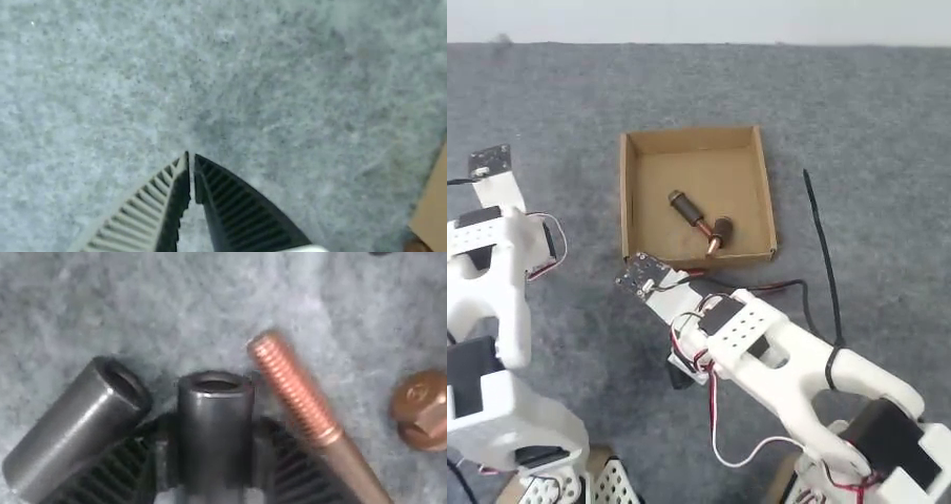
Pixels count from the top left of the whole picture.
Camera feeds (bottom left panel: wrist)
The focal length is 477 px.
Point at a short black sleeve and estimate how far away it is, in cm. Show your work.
Location: (214, 422)
Opposite edges: (173, 446), (252, 452)
Size in pixels = sqrt((252 - 173)**2 + (452 - 446)**2) = 79 px
Physical size ~ 1.9 cm
Distance from the camera = focal length * physical size / size in pixels = 477 * 1.9 / 79 = 11.5 cm
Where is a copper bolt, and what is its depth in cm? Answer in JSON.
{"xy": [336, 450], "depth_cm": 12.1}
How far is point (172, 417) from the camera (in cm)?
12.0
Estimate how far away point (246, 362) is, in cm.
12.0
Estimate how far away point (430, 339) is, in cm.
12.0
